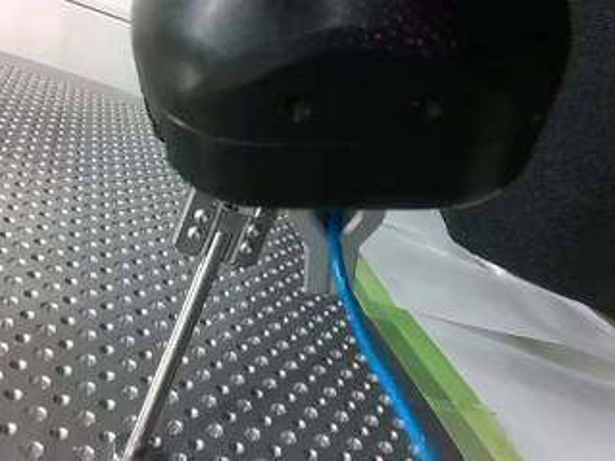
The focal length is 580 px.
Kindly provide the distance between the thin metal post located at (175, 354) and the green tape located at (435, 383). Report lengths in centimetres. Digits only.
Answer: 24
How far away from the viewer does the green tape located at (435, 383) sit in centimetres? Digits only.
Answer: 41
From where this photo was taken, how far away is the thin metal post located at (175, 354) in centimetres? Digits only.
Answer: 22
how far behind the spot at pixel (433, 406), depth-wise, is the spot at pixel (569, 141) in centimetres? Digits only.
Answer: 40
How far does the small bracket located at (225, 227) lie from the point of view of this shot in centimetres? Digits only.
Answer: 20
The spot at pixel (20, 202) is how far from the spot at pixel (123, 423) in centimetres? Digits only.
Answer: 21
